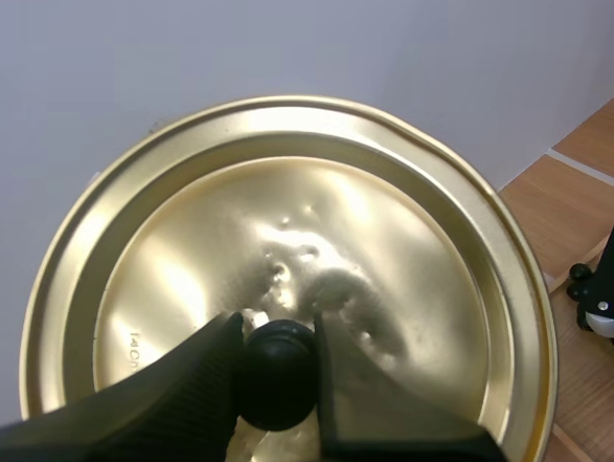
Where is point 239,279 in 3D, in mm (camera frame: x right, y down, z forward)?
(-23, 17, 142)

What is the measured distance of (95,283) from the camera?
144mm

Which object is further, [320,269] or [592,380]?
[592,380]

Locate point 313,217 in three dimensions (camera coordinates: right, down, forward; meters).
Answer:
(0.002, -0.005, 0.143)

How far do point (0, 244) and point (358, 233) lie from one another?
0.27 metres

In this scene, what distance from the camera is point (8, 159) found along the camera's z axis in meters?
0.26

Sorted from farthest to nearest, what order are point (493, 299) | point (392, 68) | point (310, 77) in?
point (392, 68), point (310, 77), point (493, 299)

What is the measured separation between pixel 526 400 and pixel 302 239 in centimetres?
8.8

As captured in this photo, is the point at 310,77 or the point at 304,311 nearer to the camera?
the point at 304,311

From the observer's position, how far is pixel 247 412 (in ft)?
0.36

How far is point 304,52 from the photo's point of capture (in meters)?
0.32

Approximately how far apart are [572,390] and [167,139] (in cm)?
44.7

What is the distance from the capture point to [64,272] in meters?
0.14

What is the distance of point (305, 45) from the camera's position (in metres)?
0.31

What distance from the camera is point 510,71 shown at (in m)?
0.45

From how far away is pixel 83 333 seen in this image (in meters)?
0.14

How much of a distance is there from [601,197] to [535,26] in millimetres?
235

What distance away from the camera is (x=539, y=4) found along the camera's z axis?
0.41m

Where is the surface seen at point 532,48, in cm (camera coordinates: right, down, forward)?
(25.6, -20.7, 44.6)

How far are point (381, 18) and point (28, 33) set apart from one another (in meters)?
0.25

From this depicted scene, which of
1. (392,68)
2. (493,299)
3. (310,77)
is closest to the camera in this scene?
(493,299)

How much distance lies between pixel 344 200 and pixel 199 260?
0.181 feet

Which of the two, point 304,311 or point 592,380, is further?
point 592,380
